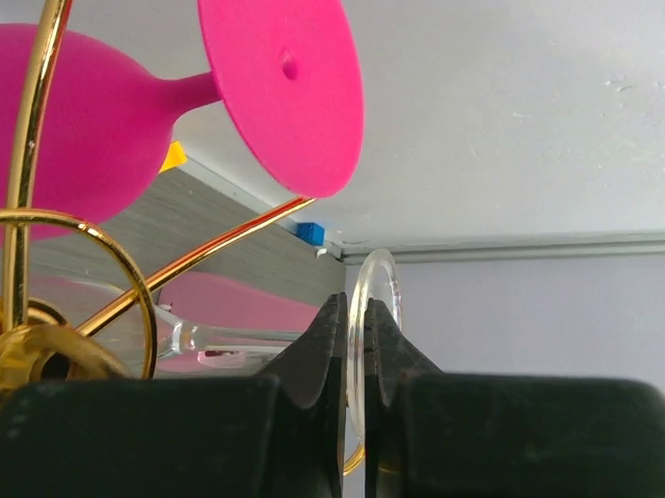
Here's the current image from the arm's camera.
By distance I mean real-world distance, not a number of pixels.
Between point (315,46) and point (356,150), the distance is 4 centimetres.
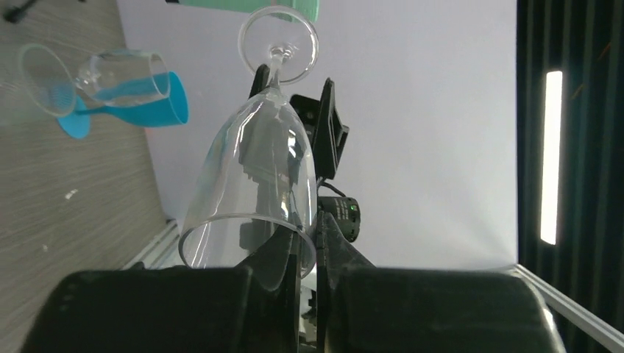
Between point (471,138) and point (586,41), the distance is 160 centimetres.
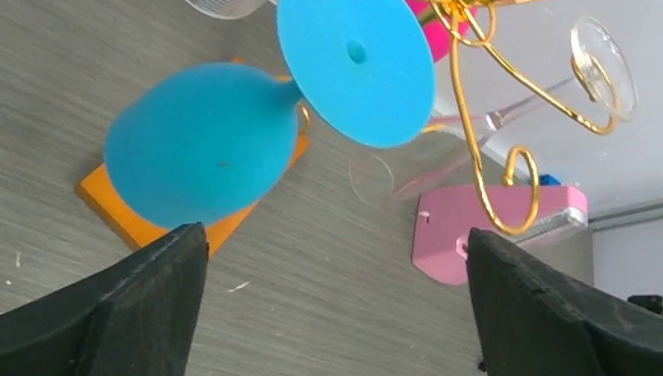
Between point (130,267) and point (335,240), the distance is 51 centimetres.
